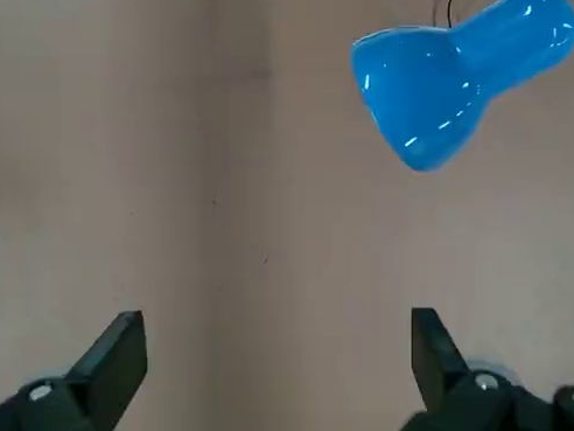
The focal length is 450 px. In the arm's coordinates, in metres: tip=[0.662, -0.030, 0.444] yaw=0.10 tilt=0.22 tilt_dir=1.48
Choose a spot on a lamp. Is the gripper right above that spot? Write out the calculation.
Lamp: pixel (428, 81)
Going straight down, the gripper lands at: (288, 228)
Offset right in the image ~ 0.091 m
Offset up in the image ~ 0.113 m
Image right, in the arm's axes = (cos(yaw), sin(yaw)) = (cos(0.10), sin(0.10)) = (0.995, 0.100)
Image up, in the arm's axes = (-sin(yaw), cos(yaw)) = (-0.100, 0.995)
Move = offset right * image right + offset up * image up = 0.091 * (0.995, 0.100) + 0.113 * (-0.100, 0.995) = (0.079, 0.122) m
New position = tip + move = (0.662, -0.030) + (0.079, 0.122) = (0.741, 0.092) m
Length of the move = sqrt(0.079**2 + 0.122**2) = 0.145 m
Lined up (within 0.02 m)? 0.145 >= 0.02, so no
